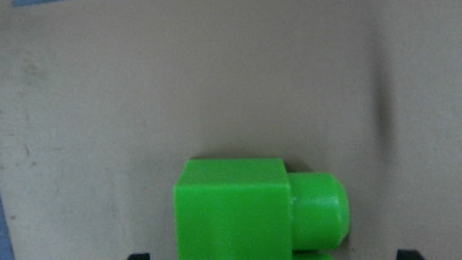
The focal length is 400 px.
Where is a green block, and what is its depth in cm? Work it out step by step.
Position in the image: (246, 213)
Opposite edges: (178, 241), (340, 241)
Size in pixels = 340 - 178 = 162 px
Real size ≈ 5.6 cm
Depth = focal length * real size / size in pixels = 400 * 5.6 / 162 = 13.8 cm
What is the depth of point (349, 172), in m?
0.158
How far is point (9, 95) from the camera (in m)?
0.157
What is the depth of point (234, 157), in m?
0.159
